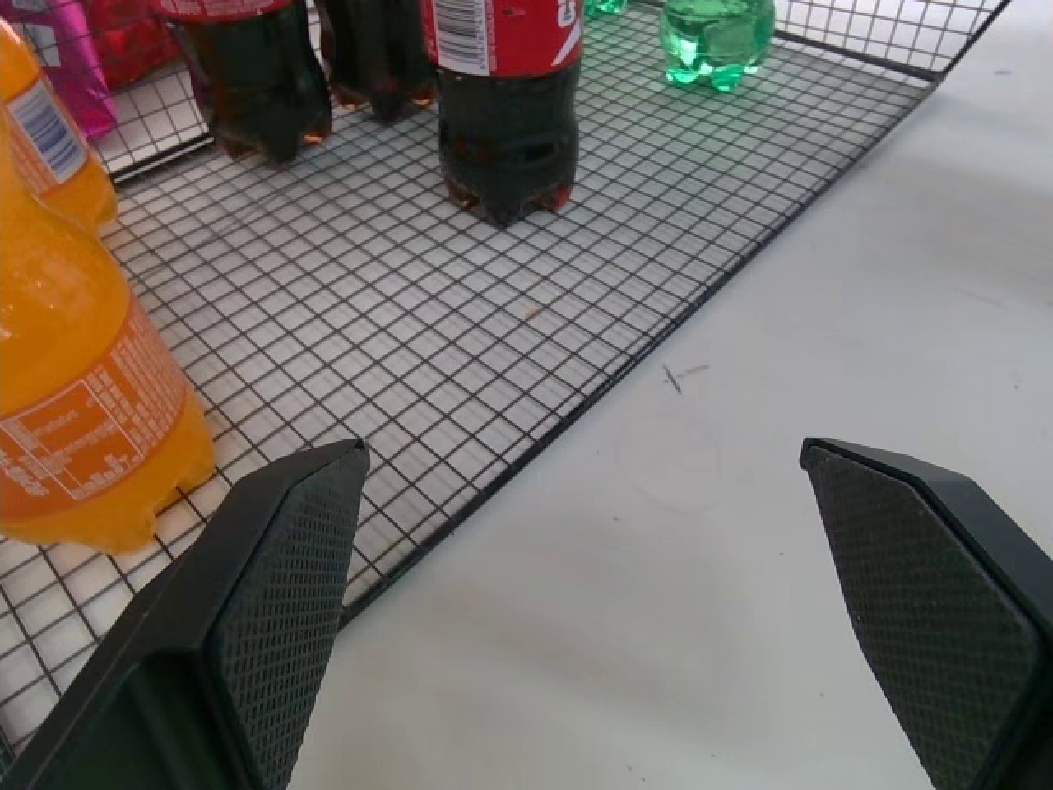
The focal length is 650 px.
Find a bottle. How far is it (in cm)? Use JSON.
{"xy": [505, 56], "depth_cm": 22.7}
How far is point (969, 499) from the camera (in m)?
0.074
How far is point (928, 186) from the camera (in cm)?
29.6
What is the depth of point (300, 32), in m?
0.281
